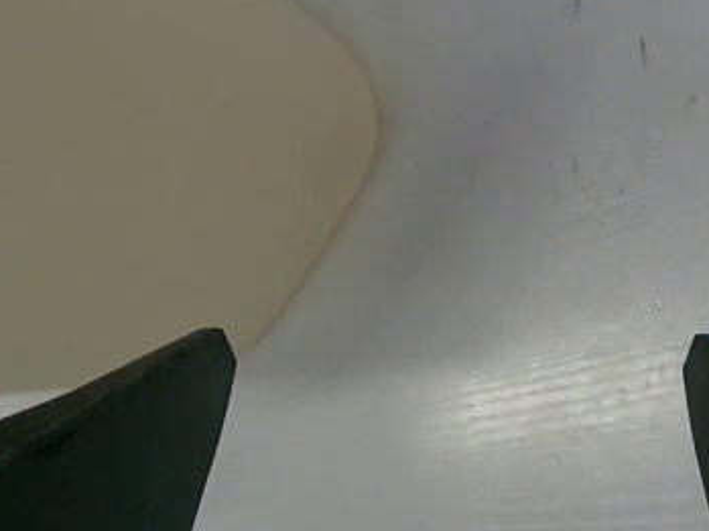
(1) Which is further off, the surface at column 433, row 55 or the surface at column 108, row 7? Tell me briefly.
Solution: The surface at column 433, row 55, by depth.
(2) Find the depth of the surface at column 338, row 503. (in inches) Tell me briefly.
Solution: Somewhere near 14.1 inches.
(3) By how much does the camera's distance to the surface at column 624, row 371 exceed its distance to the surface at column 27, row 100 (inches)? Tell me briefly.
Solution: Just about 2.0 inches.
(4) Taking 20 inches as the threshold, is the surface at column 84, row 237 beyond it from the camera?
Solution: no
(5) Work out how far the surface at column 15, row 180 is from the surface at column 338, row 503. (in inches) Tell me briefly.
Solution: Roughly 7.6 inches in a straight line.
